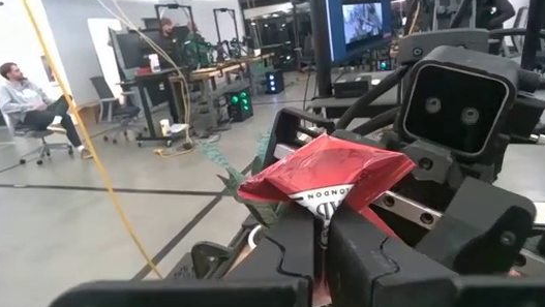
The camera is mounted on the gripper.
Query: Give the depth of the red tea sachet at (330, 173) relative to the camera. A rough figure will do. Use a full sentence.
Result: In camera coordinates, the red tea sachet at (330, 173) has a depth of 9 centimetres.
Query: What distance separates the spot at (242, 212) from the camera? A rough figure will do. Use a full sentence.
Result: The depth of the spot at (242, 212) is 249 centimetres.
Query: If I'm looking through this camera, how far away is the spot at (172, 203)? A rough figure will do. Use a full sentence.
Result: The camera sees the spot at (172, 203) at a depth of 283 centimetres.
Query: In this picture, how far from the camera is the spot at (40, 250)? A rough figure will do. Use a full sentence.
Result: From the lens, the spot at (40, 250) is about 239 centimetres away.
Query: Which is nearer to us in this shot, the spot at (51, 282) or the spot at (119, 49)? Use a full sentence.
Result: Of the spot at (51, 282) and the spot at (119, 49), the shallower in depth is the spot at (51, 282).
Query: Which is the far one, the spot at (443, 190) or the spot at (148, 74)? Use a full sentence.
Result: Of the spot at (443, 190) and the spot at (148, 74), the camera is farther from the spot at (148, 74).
